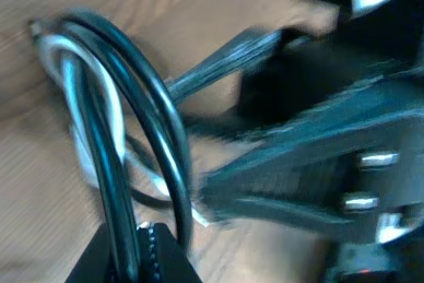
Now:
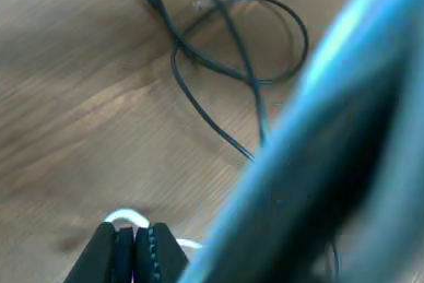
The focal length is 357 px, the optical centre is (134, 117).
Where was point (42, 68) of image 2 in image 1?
out of view
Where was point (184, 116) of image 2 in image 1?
[58, 145]
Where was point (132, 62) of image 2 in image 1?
[6, 92]
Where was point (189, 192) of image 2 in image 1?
[64, 219]
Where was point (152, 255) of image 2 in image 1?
on the gripper
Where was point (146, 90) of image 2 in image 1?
[21, 119]
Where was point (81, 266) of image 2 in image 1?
on the gripper
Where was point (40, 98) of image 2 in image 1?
out of view
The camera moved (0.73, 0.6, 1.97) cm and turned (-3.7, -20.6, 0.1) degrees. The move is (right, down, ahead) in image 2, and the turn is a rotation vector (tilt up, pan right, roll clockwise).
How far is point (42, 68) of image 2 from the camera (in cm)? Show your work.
Match in image 1: out of view, so can't triangulate
Depth ≈ 37.1 cm
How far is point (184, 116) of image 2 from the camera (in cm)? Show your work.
Match in image 1: (58, 145)
Lens distortion: small
Corrected for the turn = (58, 145) rotated by (3.7, 20.6, -0.1) degrees = (188, 121)
Parallax in y = 121 − 116 = 5 px, too small to triangulate
Depth ≈ 36.4 cm
